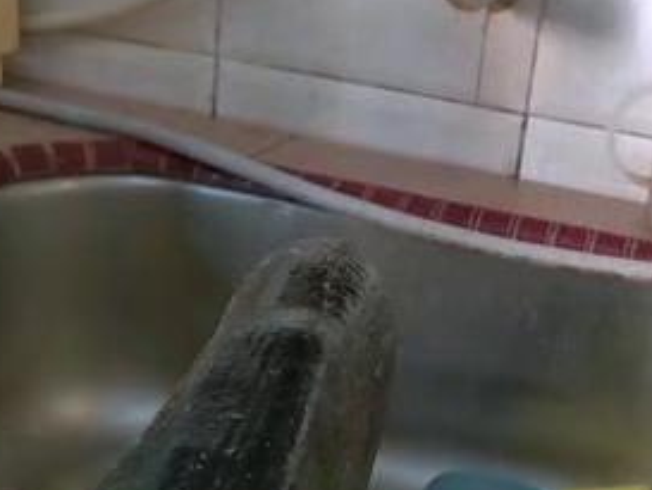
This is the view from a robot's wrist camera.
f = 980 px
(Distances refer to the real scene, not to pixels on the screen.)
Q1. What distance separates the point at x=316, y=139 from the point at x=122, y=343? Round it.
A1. The Euclidean distance from the point at x=316, y=139 to the point at x=122, y=343 measures 15 cm.

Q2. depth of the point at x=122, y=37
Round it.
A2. In camera coordinates, the point at x=122, y=37 has a depth of 59 cm.

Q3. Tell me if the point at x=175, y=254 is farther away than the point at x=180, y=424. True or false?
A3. True

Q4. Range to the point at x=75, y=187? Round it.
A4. The point at x=75, y=187 sits 50 cm from the camera.

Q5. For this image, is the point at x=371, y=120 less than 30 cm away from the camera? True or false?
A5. False

